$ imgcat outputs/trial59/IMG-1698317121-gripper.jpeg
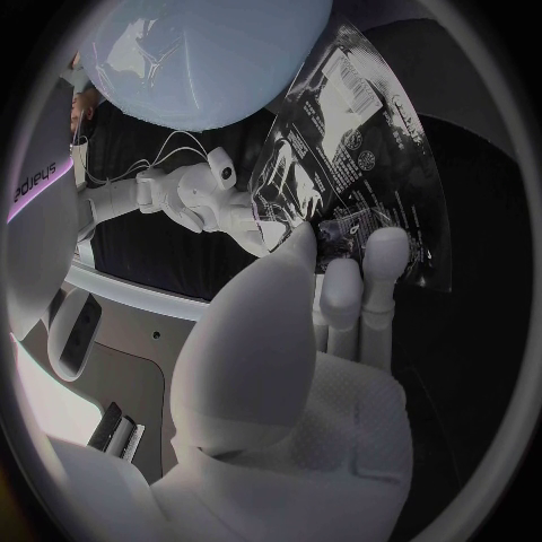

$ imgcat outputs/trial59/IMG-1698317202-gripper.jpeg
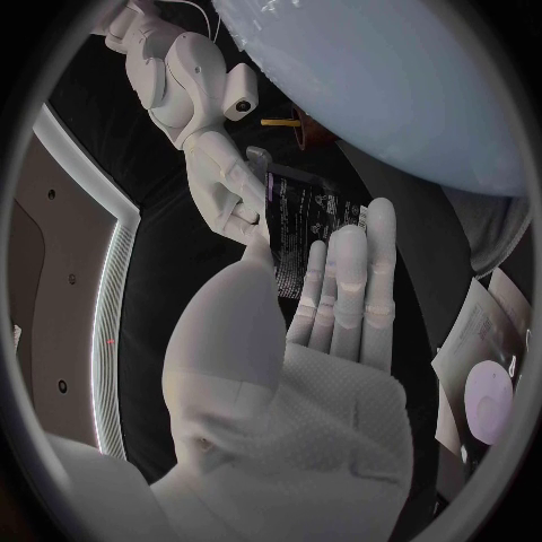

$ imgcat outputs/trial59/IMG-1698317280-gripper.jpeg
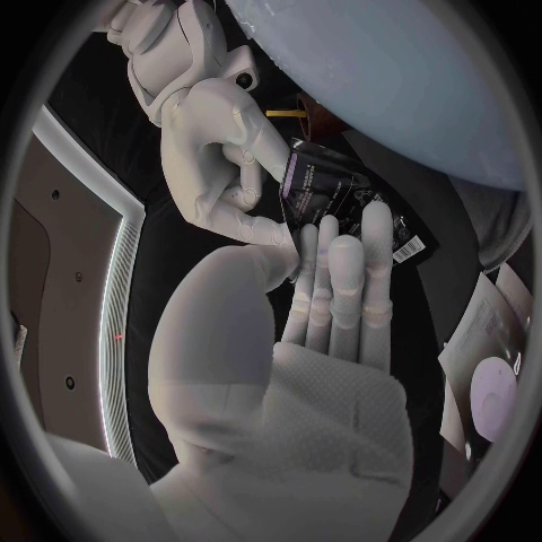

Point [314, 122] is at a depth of 0.23 m.
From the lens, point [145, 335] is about 0.74 m away.
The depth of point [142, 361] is 0.69 m.
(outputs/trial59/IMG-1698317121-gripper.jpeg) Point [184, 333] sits 1.38 m from the camera.
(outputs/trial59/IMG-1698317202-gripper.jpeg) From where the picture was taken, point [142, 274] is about 0.86 m away.
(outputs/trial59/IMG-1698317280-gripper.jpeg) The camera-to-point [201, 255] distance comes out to 0.71 m.
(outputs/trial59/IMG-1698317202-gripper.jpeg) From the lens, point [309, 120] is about 0.23 m away.
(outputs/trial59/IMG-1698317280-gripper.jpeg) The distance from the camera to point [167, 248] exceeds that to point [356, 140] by 0.59 m.
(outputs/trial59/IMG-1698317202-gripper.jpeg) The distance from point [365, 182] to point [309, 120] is 0.15 m.
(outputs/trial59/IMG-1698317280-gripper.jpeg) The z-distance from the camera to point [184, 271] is 0.73 m.
